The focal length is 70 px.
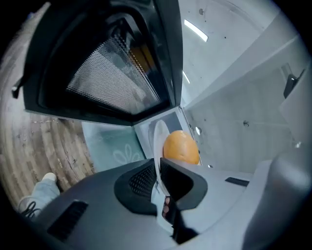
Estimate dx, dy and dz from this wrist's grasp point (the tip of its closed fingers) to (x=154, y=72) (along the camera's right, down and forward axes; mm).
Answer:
(-14, -140, 2)

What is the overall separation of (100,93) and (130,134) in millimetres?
240

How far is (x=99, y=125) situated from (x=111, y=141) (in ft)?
0.206

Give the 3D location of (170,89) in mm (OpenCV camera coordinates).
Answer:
(30, -78, 163)

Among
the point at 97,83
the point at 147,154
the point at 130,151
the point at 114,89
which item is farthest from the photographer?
the point at 147,154

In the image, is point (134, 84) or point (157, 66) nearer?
point (157, 66)

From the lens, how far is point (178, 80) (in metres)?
0.136

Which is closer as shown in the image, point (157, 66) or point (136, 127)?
point (157, 66)

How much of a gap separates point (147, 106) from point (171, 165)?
0.643 ft

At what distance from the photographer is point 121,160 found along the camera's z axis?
0.724 feet

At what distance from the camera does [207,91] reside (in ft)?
5.659

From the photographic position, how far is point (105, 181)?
40 millimetres

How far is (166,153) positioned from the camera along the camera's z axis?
0.116 m

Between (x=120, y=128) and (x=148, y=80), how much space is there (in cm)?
22.5

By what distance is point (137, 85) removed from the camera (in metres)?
0.134

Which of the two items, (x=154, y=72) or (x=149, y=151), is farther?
(x=149, y=151)

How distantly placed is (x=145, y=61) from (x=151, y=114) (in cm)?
24.0

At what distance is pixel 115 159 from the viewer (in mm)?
201

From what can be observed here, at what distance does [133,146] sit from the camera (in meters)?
0.309

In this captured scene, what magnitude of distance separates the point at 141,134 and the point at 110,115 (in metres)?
0.181

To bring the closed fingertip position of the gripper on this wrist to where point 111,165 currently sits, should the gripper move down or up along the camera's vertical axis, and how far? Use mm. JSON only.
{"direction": "down", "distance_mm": 75}

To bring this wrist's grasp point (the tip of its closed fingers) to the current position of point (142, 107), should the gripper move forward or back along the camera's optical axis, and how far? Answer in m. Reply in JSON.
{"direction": "forward", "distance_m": 0.120}

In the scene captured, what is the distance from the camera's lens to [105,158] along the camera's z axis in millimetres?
179

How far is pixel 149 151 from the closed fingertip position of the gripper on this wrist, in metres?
0.250

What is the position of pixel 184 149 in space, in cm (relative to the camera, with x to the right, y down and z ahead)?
(4.3, 4.3, 10.9)

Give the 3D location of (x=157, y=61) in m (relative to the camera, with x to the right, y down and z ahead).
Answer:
(0.001, -0.088, 0.088)

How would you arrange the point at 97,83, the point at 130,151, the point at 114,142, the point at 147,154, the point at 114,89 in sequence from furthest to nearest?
the point at 147,154 > the point at 130,151 > the point at 114,142 > the point at 114,89 > the point at 97,83
